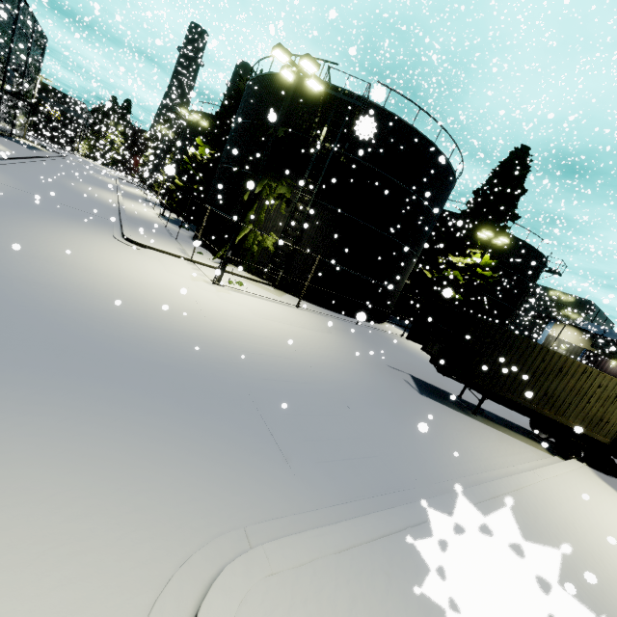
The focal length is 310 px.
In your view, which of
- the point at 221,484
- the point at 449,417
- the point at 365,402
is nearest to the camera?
the point at 221,484

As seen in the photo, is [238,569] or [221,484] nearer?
[238,569]

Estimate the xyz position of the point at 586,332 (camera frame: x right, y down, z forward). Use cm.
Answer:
(4308, 366, 4778)

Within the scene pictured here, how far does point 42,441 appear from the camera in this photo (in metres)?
3.97

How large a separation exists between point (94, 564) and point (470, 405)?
48.2ft

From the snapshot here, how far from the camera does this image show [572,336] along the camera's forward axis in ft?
161

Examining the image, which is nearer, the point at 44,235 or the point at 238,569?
the point at 238,569

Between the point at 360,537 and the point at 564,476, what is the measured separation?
9581 mm

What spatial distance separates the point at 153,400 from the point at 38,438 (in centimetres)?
172

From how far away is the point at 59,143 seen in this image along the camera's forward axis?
6881 centimetres

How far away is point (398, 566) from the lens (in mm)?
4121

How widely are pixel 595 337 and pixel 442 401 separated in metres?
51.1

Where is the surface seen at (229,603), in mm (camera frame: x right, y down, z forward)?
(-746, 2797, 2930)

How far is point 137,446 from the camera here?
4492 mm

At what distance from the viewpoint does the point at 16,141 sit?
4062 centimetres

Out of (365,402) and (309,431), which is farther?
(365,402)

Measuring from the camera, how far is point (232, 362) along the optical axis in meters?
8.22

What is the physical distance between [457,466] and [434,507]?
9.95ft

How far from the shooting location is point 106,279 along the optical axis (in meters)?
9.92

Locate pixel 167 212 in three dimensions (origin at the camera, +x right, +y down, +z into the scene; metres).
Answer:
(-16.51, -11.21, 36.06)

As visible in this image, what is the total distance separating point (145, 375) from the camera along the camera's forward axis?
6.11 m

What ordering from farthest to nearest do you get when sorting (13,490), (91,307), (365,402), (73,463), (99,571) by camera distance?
(365,402)
(91,307)
(73,463)
(13,490)
(99,571)

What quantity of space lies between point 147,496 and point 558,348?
62.9 meters
